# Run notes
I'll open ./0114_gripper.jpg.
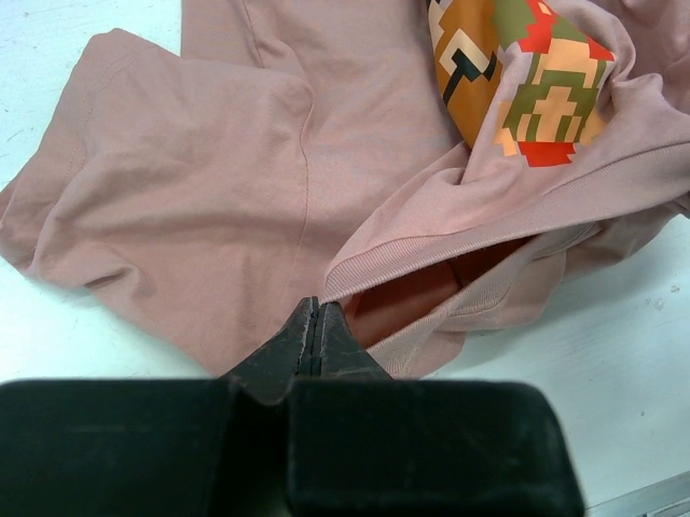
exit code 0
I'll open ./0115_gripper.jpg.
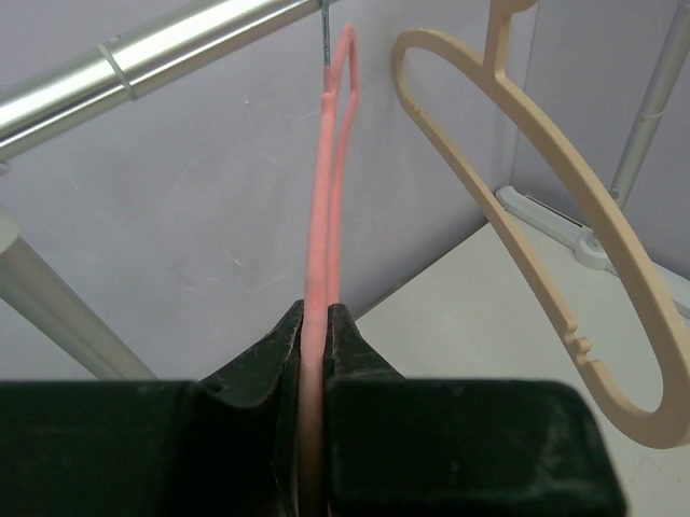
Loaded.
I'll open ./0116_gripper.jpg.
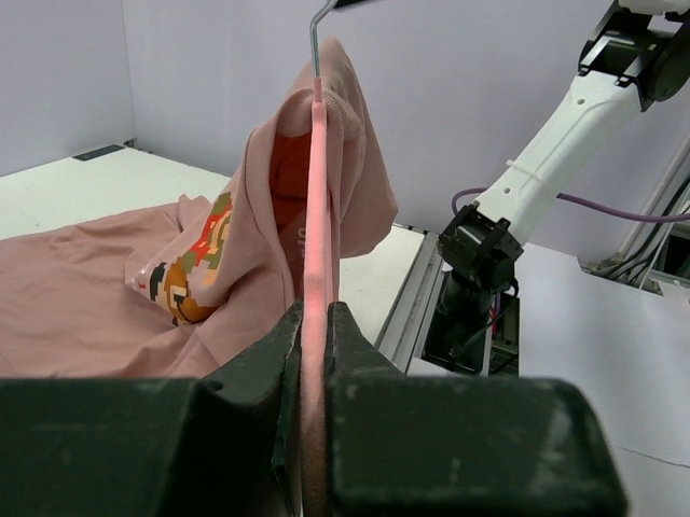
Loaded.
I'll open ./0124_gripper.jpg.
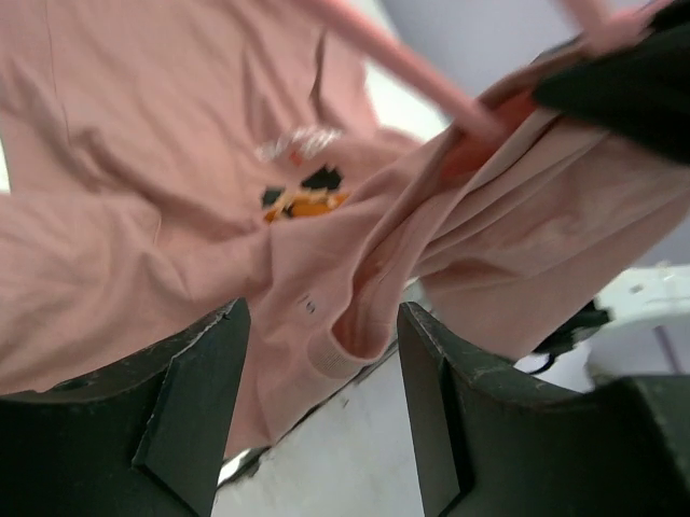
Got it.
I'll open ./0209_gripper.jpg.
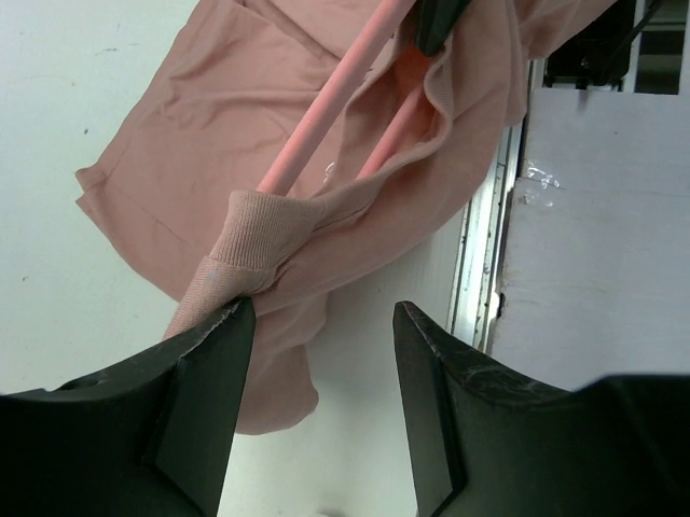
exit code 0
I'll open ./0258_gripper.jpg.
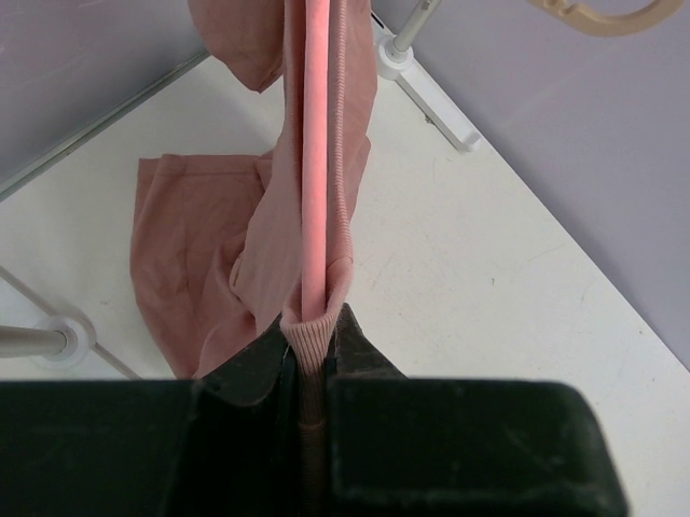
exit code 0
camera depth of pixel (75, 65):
434 mm
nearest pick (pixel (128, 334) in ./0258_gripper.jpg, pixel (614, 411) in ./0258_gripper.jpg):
Pixel (128, 334) in ./0258_gripper.jpg
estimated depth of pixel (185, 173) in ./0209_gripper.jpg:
496 mm
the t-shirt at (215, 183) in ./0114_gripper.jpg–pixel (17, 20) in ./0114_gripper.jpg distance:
157 mm
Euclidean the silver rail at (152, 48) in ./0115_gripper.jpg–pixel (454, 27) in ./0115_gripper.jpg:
438 mm
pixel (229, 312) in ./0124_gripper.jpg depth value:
129 mm
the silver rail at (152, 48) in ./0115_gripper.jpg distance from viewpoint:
141 mm
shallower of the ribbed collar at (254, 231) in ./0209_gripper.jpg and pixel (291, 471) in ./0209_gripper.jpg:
The ribbed collar at (254, 231) in ./0209_gripper.jpg
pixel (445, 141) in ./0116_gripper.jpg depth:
743 mm
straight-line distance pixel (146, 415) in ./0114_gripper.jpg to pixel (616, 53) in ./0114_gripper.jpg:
287 mm
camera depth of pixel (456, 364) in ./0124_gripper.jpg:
87 mm
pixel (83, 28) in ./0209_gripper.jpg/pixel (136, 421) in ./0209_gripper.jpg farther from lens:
Pixel (83, 28) in ./0209_gripper.jpg
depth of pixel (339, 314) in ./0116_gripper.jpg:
126 mm
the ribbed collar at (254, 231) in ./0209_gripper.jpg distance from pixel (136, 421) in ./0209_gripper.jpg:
77 mm
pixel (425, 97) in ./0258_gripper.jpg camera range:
637 mm
